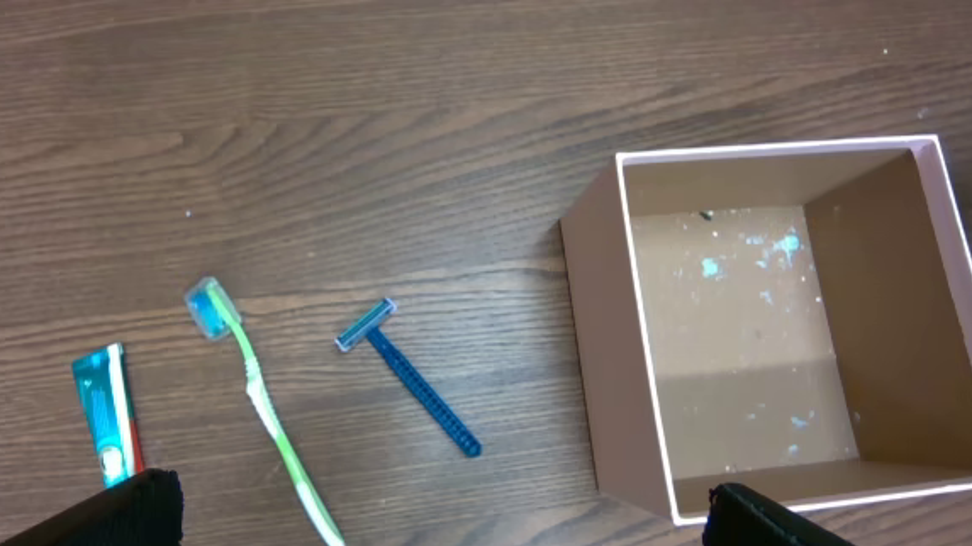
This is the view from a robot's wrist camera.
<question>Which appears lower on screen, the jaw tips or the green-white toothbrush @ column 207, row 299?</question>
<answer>the jaw tips</answer>
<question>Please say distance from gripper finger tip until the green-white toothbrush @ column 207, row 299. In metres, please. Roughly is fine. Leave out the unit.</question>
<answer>0.29</answer>
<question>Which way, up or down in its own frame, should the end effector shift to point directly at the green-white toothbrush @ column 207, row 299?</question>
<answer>down</answer>
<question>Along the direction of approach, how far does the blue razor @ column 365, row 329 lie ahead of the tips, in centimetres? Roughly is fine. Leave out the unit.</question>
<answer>23</answer>
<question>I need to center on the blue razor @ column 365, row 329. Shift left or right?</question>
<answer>left</answer>
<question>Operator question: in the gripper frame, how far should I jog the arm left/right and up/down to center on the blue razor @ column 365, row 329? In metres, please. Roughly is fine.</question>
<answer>left 0.05, down 0.09</answer>
